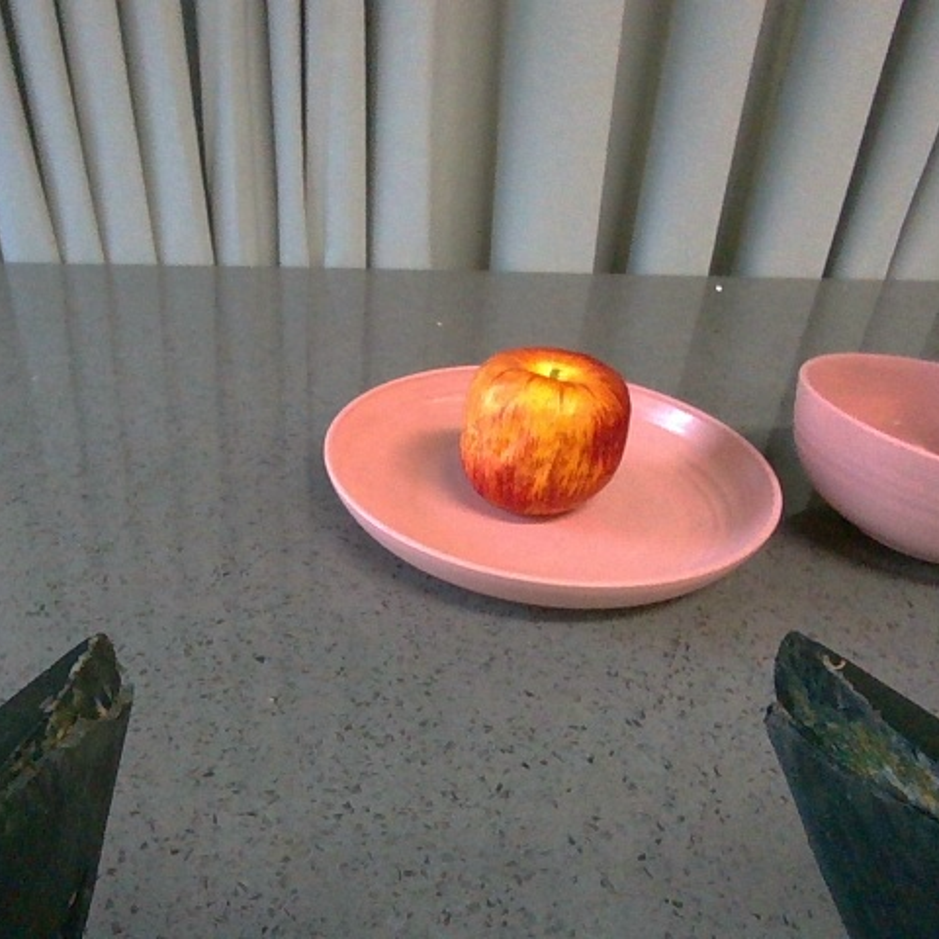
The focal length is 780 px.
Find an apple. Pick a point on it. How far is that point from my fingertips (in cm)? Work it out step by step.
Where the fingertips would meet: pixel (431, 644), depth ≈ 10.2 cm
Apple: pixel (544, 431), depth ≈ 30.2 cm
Forward = object depth - fingertip depth = 30.2 - 10.2 = 20.0 cm
Right of the fingertips ≈ 6.1 cm
Down from the fingertips ≈ -4.0 cm
Straight-line distance = √(forward² + right² + down²) = √(20.0² + 6.1² + (-4.0)²) = 21.3 cm
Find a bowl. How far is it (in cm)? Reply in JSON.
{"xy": [893, 441], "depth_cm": 28.0}
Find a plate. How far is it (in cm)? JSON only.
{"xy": [687, 507], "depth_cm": 34.6}
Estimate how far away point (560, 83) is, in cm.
64.0
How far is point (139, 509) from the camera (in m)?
0.353
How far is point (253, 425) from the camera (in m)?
0.431
